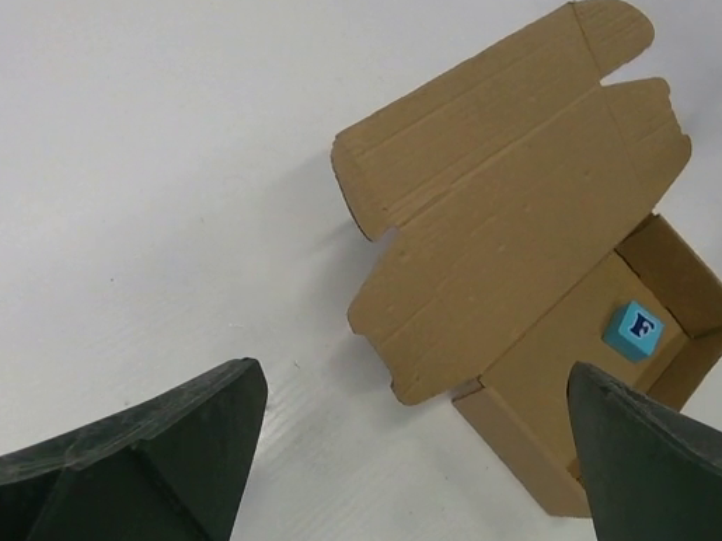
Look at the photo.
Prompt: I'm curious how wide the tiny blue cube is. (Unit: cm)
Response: 3.5 centimetres

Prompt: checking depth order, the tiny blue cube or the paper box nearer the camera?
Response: The paper box

